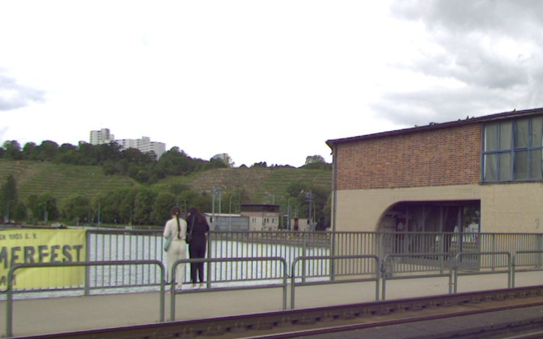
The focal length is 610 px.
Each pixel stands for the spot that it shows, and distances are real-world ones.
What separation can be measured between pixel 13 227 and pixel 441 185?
57.2 feet

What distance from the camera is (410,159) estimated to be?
25821 mm

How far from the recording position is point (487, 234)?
2211 centimetres

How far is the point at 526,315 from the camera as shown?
281 inches

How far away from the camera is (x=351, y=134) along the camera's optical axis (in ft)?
94.9

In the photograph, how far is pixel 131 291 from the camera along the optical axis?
479 inches

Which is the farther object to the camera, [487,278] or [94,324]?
[487,278]

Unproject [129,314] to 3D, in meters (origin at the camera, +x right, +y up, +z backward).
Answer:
(-2.17, -2.17, -9.69)

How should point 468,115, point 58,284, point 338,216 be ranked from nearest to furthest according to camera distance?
1. point 58,284
2. point 468,115
3. point 338,216

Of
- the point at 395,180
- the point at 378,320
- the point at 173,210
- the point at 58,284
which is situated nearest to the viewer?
the point at 378,320

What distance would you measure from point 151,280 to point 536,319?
25.2 ft

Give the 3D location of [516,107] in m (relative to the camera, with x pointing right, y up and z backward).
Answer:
(8.77, 2.15, -21.14)

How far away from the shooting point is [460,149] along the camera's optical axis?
2357cm

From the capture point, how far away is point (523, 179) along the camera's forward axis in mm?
21076

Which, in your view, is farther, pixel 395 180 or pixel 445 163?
pixel 395 180

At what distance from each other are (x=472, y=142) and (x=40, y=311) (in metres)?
17.8

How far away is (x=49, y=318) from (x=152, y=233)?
3373mm

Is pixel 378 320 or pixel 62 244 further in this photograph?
pixel 62 244

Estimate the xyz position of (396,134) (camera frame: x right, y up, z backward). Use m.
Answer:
(5.56, 1.48, -26.70)

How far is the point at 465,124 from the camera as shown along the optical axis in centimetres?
2352

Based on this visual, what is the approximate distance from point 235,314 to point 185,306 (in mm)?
1096

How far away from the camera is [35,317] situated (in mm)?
9251

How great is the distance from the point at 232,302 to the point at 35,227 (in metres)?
3.63
